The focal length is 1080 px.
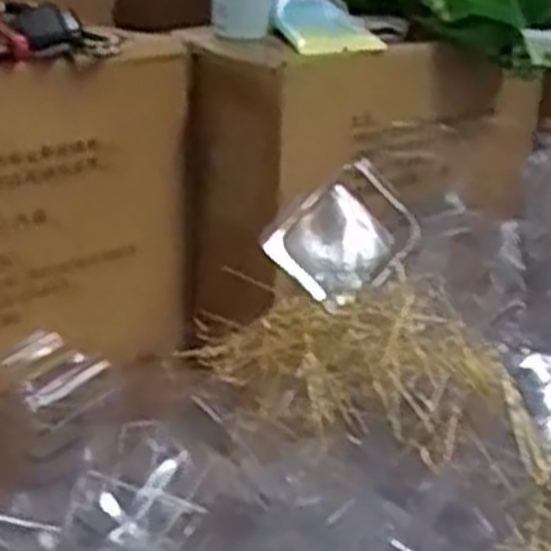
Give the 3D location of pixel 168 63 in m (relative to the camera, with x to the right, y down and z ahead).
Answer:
(-0.063, -0.124, 0.637)

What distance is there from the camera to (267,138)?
0.641 metres

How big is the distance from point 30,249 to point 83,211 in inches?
1.50

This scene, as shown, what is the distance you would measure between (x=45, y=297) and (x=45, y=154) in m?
0.089

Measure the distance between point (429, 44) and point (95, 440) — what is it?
0.328m

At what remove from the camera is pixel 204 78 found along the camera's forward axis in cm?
65.0

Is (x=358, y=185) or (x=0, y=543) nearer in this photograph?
(x=0, y=543)

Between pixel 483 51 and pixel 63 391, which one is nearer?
pixel 63 391

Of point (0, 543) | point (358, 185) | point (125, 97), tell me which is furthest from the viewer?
point (358, 185)

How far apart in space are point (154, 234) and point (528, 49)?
0.263m

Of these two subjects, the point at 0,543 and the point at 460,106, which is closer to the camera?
the point at 0,543

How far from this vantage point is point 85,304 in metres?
0.657

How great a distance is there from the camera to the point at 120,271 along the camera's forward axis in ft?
2.192

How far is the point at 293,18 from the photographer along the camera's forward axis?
27.96 inches

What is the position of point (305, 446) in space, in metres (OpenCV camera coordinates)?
(0.016, 0.094, 0.586)

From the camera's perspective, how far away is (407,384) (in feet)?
1.851

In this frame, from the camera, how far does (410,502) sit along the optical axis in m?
0.592

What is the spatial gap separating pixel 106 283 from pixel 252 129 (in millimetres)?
130

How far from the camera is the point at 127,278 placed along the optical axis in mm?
672

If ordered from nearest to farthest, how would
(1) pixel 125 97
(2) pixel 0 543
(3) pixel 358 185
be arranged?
(2) pixel 0 543 < (1) pixel 125 97 < (3) pixel 358 185

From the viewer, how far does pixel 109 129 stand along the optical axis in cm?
62.1

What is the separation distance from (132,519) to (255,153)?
231 millimetres

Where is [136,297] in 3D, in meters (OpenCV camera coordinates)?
(-0.087, 0.014, 0.679)
